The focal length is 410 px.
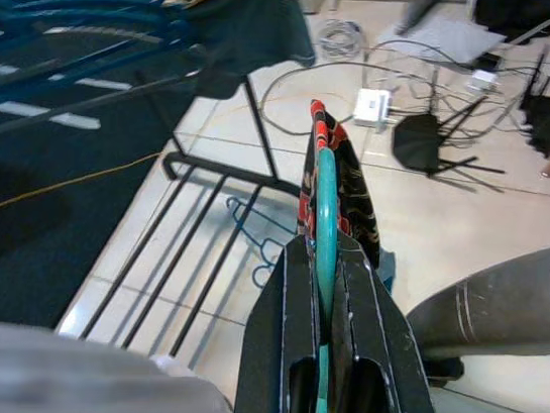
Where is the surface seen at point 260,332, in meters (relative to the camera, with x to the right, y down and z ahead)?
(-0.003, 0.023, 0.074)

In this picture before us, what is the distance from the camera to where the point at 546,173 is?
1132 mm

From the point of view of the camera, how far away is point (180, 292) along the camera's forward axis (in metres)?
1.024

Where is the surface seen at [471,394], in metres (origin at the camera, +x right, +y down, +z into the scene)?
(0.414, 0.396, 0.852)

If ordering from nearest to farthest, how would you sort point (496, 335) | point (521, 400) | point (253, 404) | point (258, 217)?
1. point (253, 404)
2. point (496, 335)
3. point (521, 400)
4. point (258, 217)

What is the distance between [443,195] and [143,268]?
85.0 cm

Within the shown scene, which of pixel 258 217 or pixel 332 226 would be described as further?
pixel 258 217

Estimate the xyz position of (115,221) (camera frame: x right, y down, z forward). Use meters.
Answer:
(-0.445, 0.042, 1.134)

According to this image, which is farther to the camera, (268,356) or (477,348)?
(477,348)

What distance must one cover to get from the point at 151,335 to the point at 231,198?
16.17 inches

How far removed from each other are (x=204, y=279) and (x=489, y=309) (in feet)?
2.448

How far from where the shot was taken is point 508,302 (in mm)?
385

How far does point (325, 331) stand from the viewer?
8.2cm

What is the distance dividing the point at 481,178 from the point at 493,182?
3.4 centimetres

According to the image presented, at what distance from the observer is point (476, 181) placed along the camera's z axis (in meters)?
1.159

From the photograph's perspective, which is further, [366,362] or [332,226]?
[332,226]

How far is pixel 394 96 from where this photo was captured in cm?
139.5

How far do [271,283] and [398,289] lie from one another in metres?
0.987

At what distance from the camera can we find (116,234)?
1.125 metres

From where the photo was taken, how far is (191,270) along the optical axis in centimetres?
105.5

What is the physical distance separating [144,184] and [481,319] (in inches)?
40.07

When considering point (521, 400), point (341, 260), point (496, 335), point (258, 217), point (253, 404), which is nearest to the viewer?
point (253, 404)

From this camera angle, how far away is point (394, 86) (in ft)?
4.668
